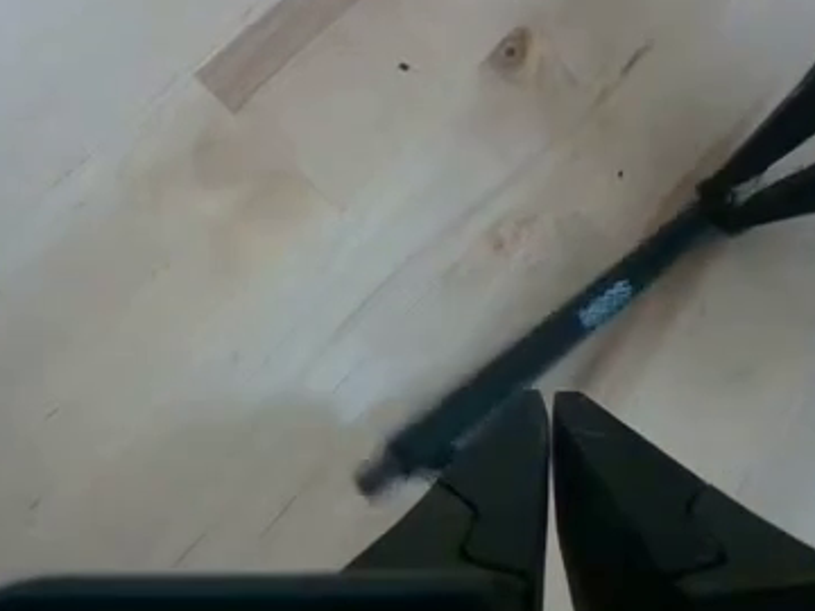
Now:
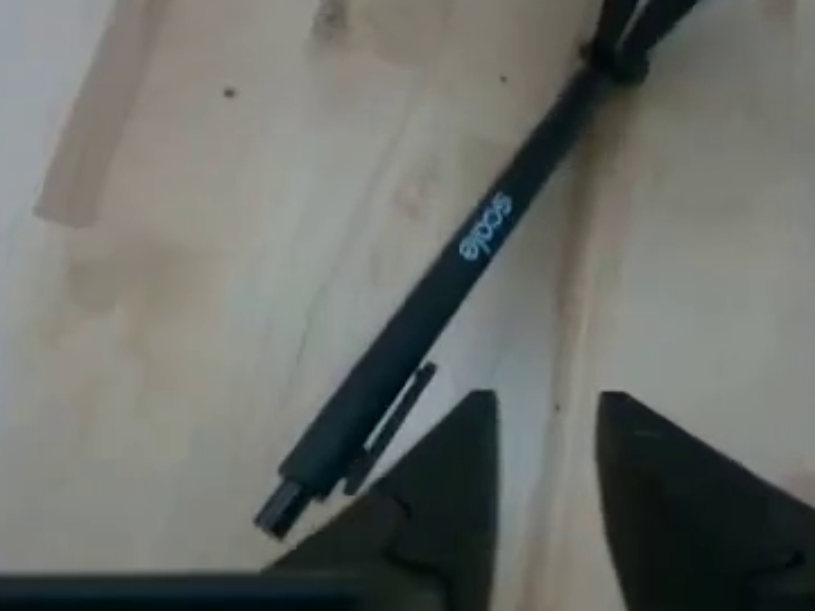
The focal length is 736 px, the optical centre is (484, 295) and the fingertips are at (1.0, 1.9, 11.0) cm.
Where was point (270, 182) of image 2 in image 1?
[399, 159]
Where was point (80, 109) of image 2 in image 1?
[276, 12]
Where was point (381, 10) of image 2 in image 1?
[553, 67]
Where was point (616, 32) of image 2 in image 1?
[731, 187]
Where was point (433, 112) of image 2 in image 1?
[553, 170]
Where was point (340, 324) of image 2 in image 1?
[399, 309]
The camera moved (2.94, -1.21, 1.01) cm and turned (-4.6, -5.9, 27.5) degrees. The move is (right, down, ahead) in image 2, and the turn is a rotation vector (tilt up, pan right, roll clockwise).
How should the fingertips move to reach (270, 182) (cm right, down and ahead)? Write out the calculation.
Same point in image 1: (399, 159)
Lens distortion: small
Corrected for the turn = (399, 159) rotated by (4.6, 5.9, -27.5) degrees = (404, 138)
Shift in x = 404 - 270 = 134 px
Pixels from centre = 404 - 484 = -80 px
Depth = (focal length * move right - pixels from centre * move ahead) / shift = (736 * 2.94 - (-80) * 1.01) / 134 = (2163.84 - (-80.8)) / 134 = 2244.64 / 134 = 16.8 cm
Right of the camera = (x - centre x) * depth / focal length = (270 - 484) * 16.8 / 736 = -4.9 cm
Down from the camera = (y - centre y) * depth / focal length = (182 - 295) * 16.8 / 736 = -2.6 cm
From the fingertips = (right, down, depth) - fingertips = (-4.9, -2.6, 16.8) - (1.0, 1.9, 11.0) = (-5.9, -4.5, 5.8) cm
Between the fingers? no
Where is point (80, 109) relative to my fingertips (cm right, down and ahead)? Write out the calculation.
Same point in image 1: (276, 12)
Lens distortion: small
Corrected for the turn = (276, 12) rotated by (4.6, 5.9, -27.5) degrees = (229, 66)
Shift in x = 229 - 80 = 149 px
Pixels from centre = 229 - 484 = -255 px
Depth = (focal length * move right - pixels from centre * move ahead) / shift = (736 * 2.94 - (-255) * 1.01) / 149 = (2163.84 - (-257.55)) / 149 = 2421.39 / 149 = 16.3 cm
Right of the camera = (x - centre x) * depth / focal length = (80 - 484) * 16.3 / 736 = -8.9 cm
Down from the camera = (y - centre y) * depth / focal length = (109 - 295) * 16.3 / 736 = -4.1 cm
From the fingertips = (right, down, depth) - fingertips = (-8.9, -4.1, 16.3) - (1.0, 1.9, 11.0) = (-9.9, -6.0, 5.3) cm
Between the fingers? no
